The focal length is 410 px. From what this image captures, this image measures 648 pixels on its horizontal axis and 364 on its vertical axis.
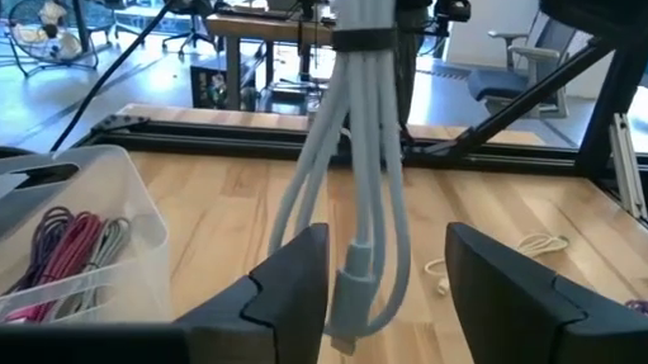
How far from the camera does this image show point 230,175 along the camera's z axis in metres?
0.558

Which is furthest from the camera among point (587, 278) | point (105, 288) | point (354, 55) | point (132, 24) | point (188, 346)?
point (132, 24)

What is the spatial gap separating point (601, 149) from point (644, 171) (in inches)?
3.56

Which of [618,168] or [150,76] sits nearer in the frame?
[618,168]

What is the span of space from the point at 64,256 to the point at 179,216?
0.126m

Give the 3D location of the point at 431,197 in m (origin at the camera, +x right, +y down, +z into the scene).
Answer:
(0.144, 0.020, 0.539)

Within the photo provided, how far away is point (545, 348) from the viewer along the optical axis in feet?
0.195

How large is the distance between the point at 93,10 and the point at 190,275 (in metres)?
4.208

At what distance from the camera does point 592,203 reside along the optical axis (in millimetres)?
546

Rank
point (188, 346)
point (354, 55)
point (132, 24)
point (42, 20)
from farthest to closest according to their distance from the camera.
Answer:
point (132, 24) → point (42, 20) → point (354, 55) → point (188, 346)

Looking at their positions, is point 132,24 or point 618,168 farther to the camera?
point 132,24

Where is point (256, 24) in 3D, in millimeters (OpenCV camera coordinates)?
(-277, -657, 1718)

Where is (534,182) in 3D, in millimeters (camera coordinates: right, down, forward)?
(317, 0, 594)

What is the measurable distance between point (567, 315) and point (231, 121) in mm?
693

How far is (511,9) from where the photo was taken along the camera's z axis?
3.777m

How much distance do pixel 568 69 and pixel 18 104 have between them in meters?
3.523

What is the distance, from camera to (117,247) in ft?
1.325

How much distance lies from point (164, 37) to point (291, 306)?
4.769m

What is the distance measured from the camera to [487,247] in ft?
0.281

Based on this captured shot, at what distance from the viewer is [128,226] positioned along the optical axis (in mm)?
433

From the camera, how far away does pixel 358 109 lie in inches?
3.78

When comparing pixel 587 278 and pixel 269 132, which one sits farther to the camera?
pixel 269 132

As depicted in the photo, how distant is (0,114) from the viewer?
9.285 feet
